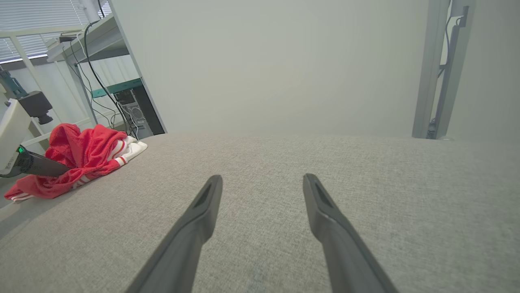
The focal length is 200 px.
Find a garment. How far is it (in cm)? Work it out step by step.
Pixel: (81, 154)
Opposite edges: (56, 127), (82, 185)
Span in pixels = √((82 − 56)² + (185 − 127)²) = 64 px
Actual span ≈ 10.0 cm
Distance = focal length × actual span / span in pixels = 200 × 10.0 / 64 = 31.2 cm
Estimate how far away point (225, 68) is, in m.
0.648
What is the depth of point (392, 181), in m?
0.173
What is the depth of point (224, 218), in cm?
16.7
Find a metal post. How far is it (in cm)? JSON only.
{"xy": [431, 69], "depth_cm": 41.4}
